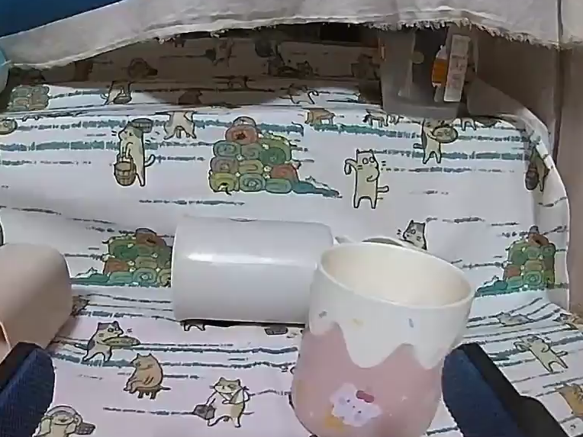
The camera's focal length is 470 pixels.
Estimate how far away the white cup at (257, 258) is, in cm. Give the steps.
Real span: about 7.4 cm
Edges: (254, 323), (259, 221)
Apparent span = sqrt((259 - 254)^2 + (323 - 221)^2) = 102 px
Distance from the camera = focal length * real span / apparent span = 470 * 7.4 / 102 = 34.1 cm
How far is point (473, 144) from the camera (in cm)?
39.8
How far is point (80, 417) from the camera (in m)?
0.240
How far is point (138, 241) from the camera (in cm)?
40.3
